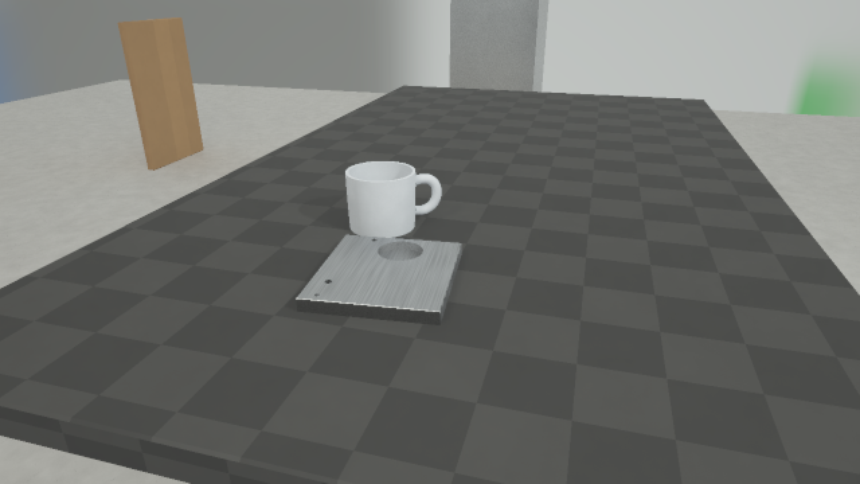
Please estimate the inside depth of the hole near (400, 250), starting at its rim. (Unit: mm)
roughly 8 mm

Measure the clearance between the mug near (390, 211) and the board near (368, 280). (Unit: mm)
roughly 22 mm

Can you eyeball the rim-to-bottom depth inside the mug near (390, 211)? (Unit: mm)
roughly 55 mm

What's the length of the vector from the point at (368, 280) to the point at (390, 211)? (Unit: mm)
roughly 114 mm

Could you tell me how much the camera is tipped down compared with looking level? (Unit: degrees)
roughly 24 deg

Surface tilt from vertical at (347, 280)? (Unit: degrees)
roughly 90 deg

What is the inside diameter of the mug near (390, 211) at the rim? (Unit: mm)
roughly 65 mm

